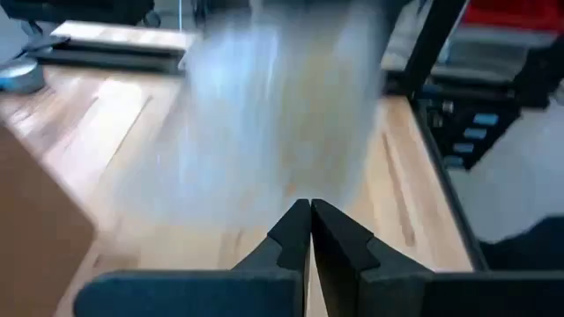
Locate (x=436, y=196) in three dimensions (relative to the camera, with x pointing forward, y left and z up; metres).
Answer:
(0.404, -0.217, -0.051)

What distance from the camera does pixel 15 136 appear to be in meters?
0.214

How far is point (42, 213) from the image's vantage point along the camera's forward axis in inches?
9.64

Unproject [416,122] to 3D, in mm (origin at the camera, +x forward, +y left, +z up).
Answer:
(510, -237, 69)

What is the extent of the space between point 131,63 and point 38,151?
22.9cm

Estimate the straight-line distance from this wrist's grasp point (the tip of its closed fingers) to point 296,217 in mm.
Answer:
24

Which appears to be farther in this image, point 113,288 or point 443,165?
point 443,165

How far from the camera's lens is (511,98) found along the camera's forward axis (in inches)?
21.68

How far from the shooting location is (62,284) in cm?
27.7

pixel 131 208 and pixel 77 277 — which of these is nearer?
pixel 77 277

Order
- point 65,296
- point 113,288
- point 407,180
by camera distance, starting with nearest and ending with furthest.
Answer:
point 113,288 → point 65,296 → point 407,180

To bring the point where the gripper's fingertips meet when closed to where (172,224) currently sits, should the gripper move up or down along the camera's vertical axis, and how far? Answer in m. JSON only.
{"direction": "down", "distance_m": 0.058}

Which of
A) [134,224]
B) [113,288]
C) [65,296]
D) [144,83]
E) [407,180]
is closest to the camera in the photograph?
[113,288]

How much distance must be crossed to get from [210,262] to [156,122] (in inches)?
10.01

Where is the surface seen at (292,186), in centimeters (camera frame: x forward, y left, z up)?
(39.7, -1.0, -3.5)

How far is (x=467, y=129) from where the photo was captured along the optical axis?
59.3 cm

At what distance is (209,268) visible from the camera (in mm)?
313

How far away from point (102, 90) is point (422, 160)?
555 mm

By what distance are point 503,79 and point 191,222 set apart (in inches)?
25.42

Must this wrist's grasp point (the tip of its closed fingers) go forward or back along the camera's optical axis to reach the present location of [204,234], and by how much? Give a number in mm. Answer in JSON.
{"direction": "forward", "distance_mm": 228}

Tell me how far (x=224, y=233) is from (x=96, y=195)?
174 mm

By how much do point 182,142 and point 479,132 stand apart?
58.9cm

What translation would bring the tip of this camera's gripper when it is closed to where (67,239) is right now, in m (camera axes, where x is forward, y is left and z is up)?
(0.169, 0.224, -0.058)

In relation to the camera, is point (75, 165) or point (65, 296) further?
point (75, 165)

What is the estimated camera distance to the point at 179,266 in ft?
1.019

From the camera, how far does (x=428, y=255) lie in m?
0.343

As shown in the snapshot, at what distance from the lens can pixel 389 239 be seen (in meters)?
0.353
